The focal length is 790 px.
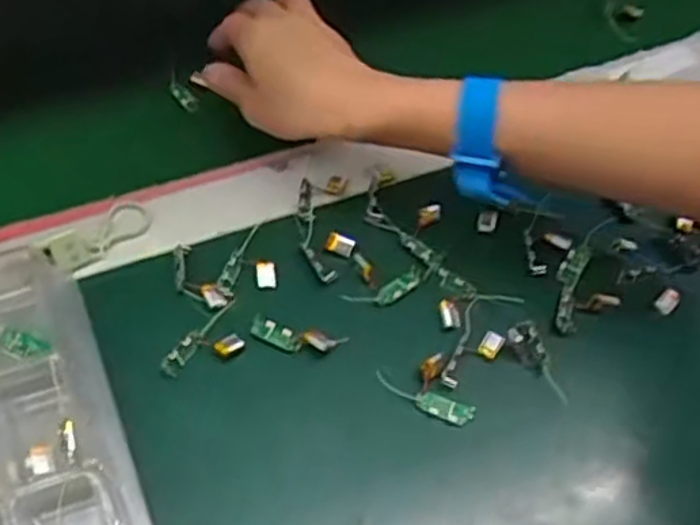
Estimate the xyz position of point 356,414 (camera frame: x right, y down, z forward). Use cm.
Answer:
(0.2, 8.0, 40.6)

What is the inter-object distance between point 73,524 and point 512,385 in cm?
23.2

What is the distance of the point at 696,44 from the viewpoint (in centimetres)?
56.6

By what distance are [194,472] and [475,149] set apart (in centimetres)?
21.8

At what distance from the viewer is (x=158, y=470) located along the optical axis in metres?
0.384

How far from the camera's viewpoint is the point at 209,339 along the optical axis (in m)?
0.409

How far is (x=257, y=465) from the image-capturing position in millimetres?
399

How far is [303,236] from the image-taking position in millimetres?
450

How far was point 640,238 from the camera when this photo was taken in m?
0.475

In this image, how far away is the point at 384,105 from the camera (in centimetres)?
42.7

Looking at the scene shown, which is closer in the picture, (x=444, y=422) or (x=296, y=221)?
(x=444, y=422)

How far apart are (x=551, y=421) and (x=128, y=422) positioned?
0.219 m

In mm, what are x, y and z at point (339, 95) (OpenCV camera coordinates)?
(-7, -89, 437)

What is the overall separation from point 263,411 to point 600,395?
17.6cm

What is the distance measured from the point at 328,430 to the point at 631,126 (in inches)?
8.09

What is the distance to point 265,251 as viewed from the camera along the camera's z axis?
1.446 feet

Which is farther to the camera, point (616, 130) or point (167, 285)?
point (167, 285)

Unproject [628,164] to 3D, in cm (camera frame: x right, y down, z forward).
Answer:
(13.0, -4.5, 39.2)

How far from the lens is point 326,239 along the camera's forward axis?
451 millimetres

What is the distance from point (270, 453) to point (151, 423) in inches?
2.52

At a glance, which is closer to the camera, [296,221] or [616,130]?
[616,130]
